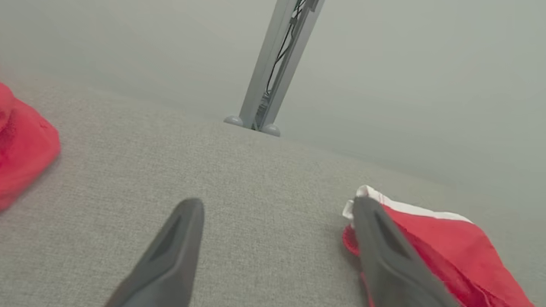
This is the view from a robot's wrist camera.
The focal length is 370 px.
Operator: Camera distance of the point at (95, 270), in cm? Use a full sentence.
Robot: Along the camera's viewing axis, the point at (95, 270) is 21.7 centimeters out.
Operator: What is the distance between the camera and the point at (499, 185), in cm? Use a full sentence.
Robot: Relative to the camera, the point at (499, 185) sits at a depth of 86.5 centimeters.
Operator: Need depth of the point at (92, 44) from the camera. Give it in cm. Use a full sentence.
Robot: The estimated depth of the point at (92, 44) from the camera is 66.2 centimeters.
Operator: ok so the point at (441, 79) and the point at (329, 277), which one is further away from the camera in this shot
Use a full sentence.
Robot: In this photo, of the point at (441, 79) and the point at (329, 277), the more distant one is the point at (441, 79).
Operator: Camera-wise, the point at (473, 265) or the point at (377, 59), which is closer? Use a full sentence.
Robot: Looking at the point at (473, 265) and the point at (377, 59), the camera sits closer to the point at (473, 265).
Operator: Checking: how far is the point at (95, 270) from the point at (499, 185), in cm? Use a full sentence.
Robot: The direct distance between the point at (95, 270) and the point at (499, 185) works out to 91.4 centimeters.
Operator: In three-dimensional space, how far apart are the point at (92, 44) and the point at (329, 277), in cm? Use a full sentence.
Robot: The actual distance between the point at (92, 44) and the point at (329, 277) is close to 59.3 centimeters.
